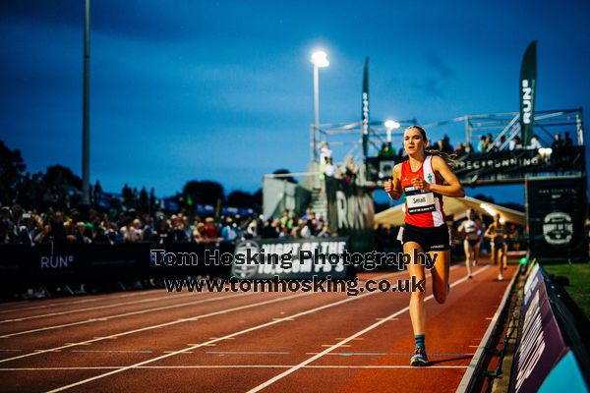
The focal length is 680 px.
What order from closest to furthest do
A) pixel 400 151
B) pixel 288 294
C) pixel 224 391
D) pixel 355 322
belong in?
pixel 224 391
pixel 355 322
pixel 288 294
pixel 400 151

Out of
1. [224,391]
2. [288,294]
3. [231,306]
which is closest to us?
[224,391]

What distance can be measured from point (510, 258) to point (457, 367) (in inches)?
1268

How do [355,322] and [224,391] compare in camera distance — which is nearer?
[224,391]

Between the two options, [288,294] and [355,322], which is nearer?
[355,322]

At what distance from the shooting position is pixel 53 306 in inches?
580

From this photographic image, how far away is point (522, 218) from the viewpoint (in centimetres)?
3791

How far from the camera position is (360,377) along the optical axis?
20.9 ft

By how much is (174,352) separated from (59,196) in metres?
21.7

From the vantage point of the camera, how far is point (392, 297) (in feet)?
49.6

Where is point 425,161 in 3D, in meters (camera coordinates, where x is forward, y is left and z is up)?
(7.02, -1.35, 0.36)

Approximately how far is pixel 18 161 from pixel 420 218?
180 feet

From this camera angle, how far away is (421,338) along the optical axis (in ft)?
21.9

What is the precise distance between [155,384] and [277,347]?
2416 mm

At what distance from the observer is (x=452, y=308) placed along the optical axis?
12305 millimetres

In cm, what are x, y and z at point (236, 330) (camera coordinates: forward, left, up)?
(1001, 86, -198)

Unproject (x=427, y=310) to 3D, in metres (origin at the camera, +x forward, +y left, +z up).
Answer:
(12.05, -2.35, -2.04)

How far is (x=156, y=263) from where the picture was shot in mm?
20891

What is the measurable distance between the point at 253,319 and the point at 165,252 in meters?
10.3

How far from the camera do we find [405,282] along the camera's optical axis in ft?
63.1

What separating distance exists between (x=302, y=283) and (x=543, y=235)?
9542 mm

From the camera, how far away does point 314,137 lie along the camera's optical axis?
34375 mm

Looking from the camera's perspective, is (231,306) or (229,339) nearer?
(229,339)
